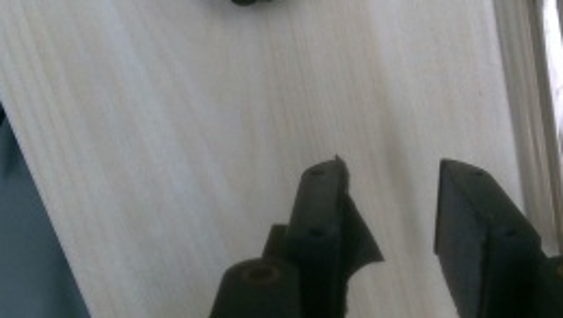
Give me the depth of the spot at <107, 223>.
~6.0 inches.

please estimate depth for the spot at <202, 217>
~5.8 inches.

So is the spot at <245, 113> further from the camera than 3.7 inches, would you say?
Yes.

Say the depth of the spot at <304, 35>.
~5.1 inches.

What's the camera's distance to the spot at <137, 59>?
~5.5 inches.

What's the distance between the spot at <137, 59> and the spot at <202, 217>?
~1.9 inches.

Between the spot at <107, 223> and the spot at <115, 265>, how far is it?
~0.5 inches.

